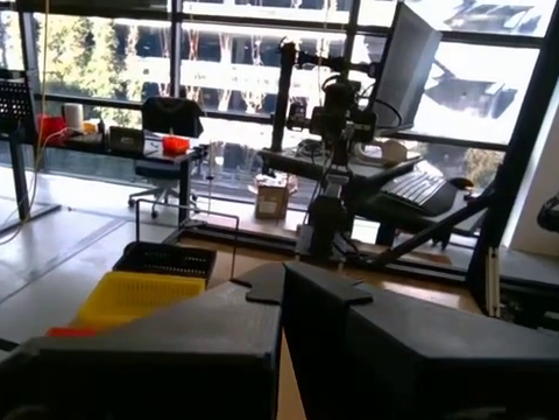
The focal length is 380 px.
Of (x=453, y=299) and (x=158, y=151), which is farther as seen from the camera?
(x=158, y=151)

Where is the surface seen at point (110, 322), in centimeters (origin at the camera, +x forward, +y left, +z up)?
(46.4, 21.8, -14.4)

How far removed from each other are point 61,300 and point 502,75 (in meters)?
3.259

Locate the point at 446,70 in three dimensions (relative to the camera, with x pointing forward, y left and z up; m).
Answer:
(2.872, -1.219, 1.021)

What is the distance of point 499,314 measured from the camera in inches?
30.80

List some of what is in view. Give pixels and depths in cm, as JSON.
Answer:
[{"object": "yellow baskets", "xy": [134, 296], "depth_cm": 57.4}]

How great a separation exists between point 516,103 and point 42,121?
10.959 feet

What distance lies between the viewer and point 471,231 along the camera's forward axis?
914 millimetres

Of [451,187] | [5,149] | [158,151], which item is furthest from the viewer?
[5,149]

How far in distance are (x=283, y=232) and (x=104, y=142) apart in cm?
181.4

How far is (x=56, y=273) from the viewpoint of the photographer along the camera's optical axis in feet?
7.310

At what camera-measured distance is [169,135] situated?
2.666 m

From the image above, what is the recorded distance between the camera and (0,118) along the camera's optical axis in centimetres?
236.1

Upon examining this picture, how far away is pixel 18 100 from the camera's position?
2.331 metres

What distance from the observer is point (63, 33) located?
313.0 centimetres

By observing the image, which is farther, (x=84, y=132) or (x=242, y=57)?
(x=242, y=57)

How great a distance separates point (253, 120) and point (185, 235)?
7.736 feet

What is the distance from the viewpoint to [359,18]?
295.6cm
